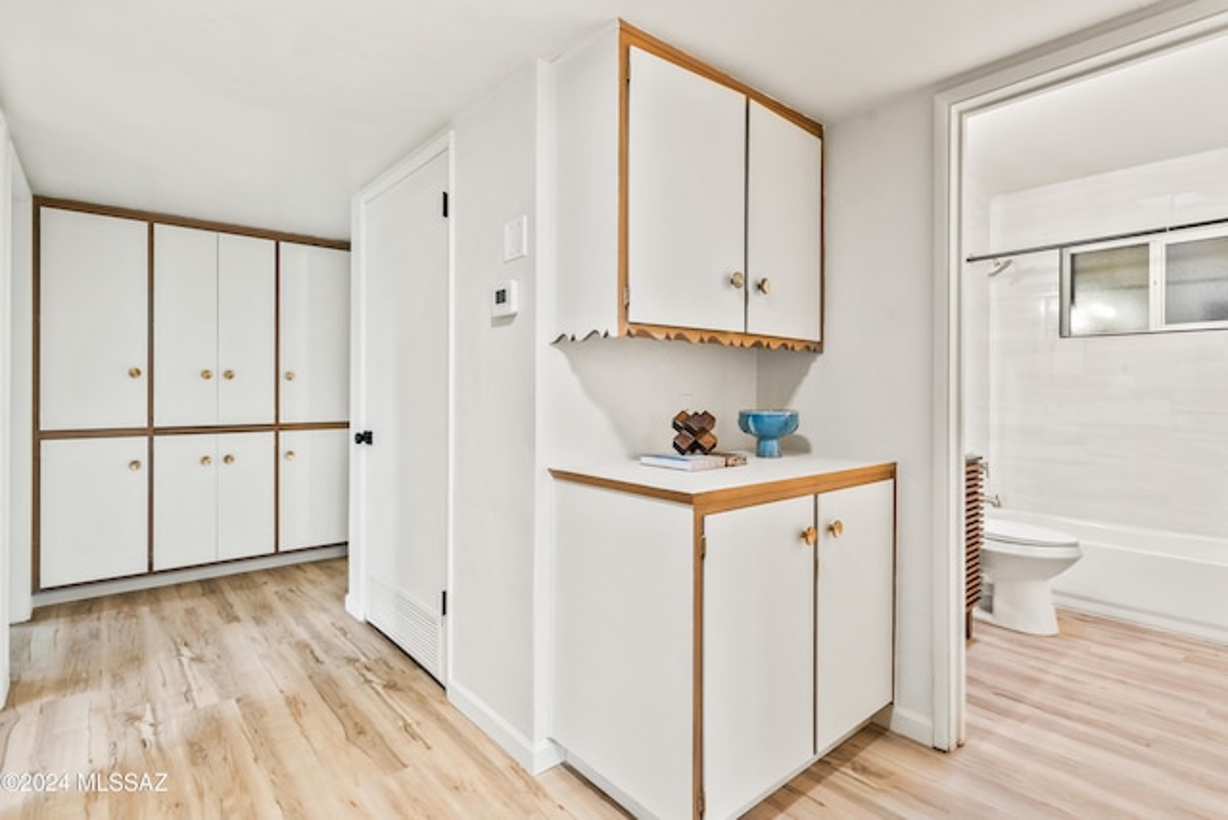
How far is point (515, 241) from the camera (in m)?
1.883
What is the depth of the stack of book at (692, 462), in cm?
182.6
